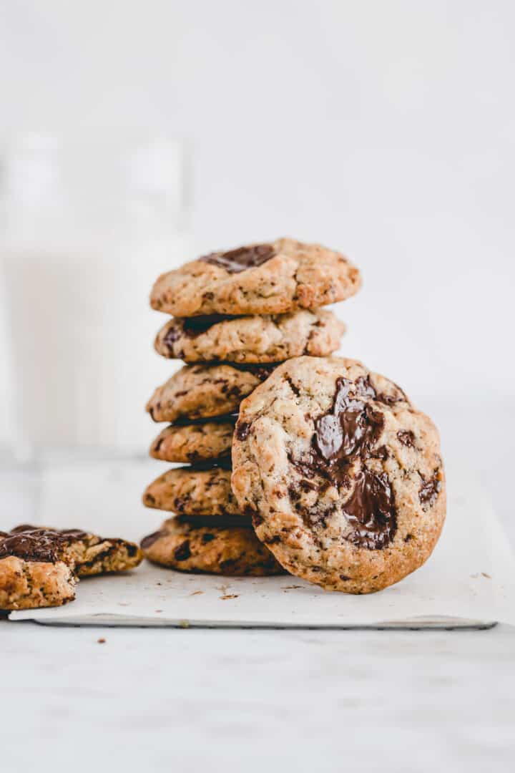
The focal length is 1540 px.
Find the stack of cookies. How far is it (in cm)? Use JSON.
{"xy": [220, 376], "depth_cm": 54.7}
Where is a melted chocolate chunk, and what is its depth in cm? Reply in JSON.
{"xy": [338, 458], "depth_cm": 52.5}
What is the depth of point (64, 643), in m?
0.479
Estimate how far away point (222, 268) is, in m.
0.553
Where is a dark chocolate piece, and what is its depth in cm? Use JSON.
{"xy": [371, 511], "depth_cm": 52.2}
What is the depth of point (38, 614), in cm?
49.3
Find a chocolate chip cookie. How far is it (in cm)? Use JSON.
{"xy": [339, 473], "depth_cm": 52.2}
